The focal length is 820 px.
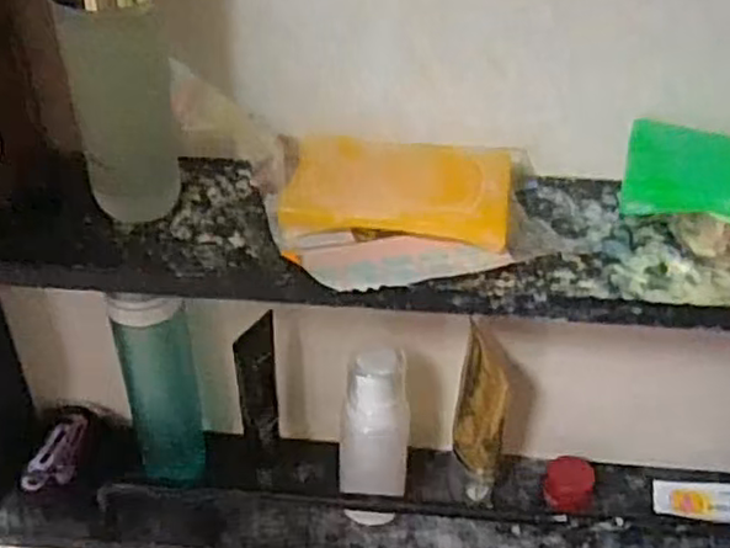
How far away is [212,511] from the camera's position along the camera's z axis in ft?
1.850

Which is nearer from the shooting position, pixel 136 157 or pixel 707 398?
pixel 136 157

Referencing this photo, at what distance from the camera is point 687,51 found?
0.420m

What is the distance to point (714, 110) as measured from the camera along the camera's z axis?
437mm

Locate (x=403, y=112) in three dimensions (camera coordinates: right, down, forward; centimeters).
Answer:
(2.1, -8.8, 44.5)

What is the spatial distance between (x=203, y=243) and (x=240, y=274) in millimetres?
32

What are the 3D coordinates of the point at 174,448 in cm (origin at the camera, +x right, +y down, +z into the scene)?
(-12.9, 11.8, 55.4)

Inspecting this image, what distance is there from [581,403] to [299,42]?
1.080 feet

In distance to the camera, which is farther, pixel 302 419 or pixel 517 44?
pixel 302 419

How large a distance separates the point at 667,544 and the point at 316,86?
1.222 feet

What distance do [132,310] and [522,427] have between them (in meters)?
0.281

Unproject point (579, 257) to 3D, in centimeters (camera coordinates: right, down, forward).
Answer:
(10.6, -0.8, 40.5)

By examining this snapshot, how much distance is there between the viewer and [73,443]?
1.928 ft

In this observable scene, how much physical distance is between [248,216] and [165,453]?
0.675 feet

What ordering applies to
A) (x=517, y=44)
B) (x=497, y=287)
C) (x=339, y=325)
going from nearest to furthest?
(x=497, y=287) → (x=517, y=44) → (x=339, y=325)

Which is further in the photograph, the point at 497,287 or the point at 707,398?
the point at 707,398

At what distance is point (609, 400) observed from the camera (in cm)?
59.5

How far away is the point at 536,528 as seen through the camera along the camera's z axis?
0.554 m

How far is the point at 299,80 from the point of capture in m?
0.440

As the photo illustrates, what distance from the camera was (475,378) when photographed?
0.507 meters

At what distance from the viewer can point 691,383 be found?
1.935 ft

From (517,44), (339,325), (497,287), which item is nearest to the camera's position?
(497,287)

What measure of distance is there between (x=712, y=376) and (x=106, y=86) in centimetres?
45.0
